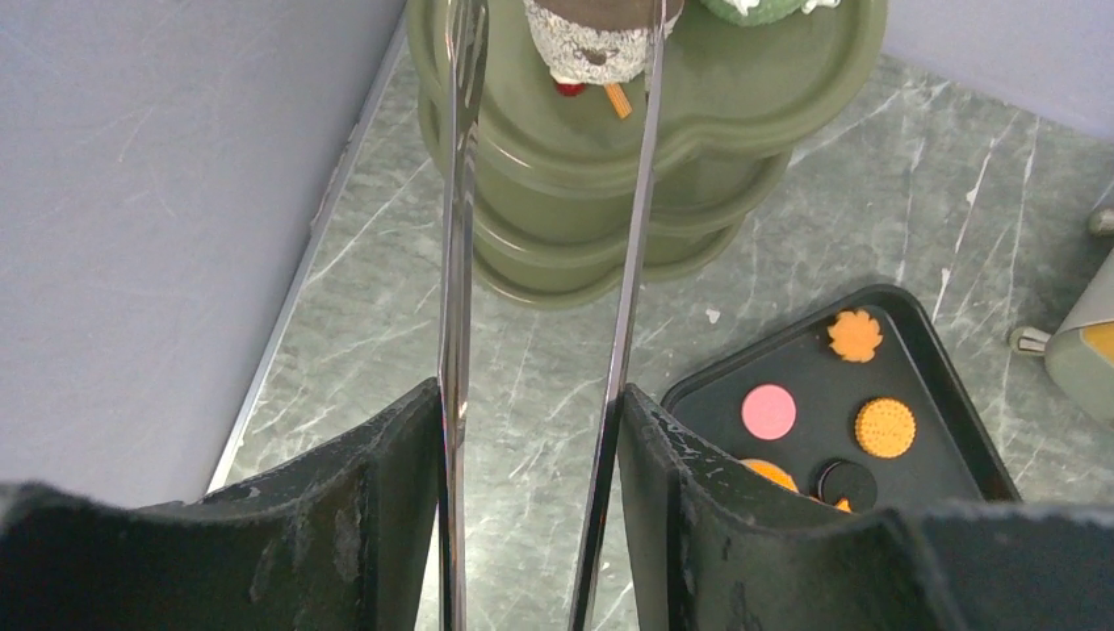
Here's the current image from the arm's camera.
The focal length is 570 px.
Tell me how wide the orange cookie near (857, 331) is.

To grasp the orange cookie near (857, 331), the gripper must open about 4.1 centimeters.

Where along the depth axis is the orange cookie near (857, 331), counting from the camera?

From where the picture was taken, the orange cookie near (857, 331) is about 45.9 centimeters away.

